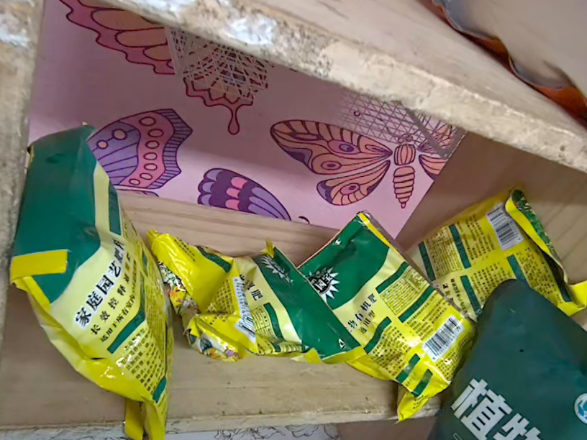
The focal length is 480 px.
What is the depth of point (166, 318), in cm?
27.8
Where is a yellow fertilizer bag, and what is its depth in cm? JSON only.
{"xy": [489, 246], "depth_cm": 40.0}
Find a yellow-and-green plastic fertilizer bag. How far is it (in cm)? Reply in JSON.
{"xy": [413, 333], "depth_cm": 37.0}
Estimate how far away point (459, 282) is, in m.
0.400
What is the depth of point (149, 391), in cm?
24.0
